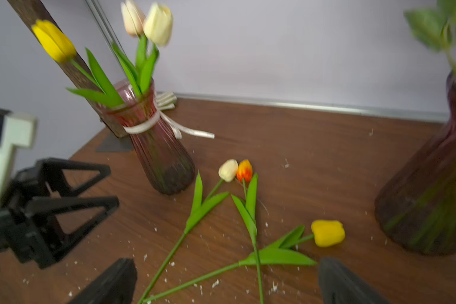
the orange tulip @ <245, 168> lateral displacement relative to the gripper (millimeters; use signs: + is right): 56
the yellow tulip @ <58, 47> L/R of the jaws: left
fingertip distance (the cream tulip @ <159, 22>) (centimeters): 27
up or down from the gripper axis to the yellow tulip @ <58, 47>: up
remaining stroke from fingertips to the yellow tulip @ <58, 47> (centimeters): 26
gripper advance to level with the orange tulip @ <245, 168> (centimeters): 30
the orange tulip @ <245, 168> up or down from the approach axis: down
